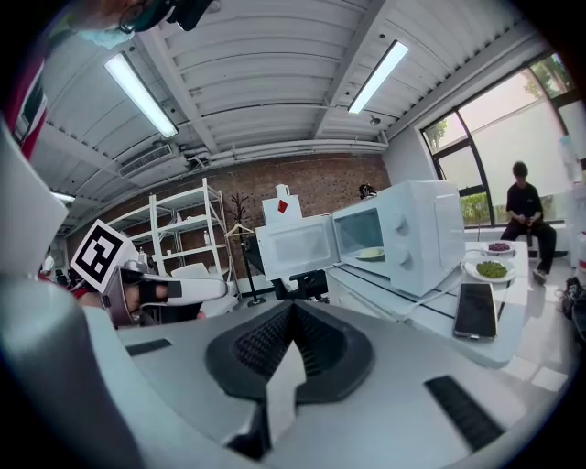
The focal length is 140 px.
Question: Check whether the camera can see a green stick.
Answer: no

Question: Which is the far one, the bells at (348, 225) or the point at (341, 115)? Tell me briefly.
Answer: I can't tell, because I don't see any bells.

Question: Find the depth of the point at (237, 109). Tell me briefly.
Answer: 137 centimetres.

Question: Point to a plate, then give the depth in centimetres.
Answer: (370, 254), 45 centimetres

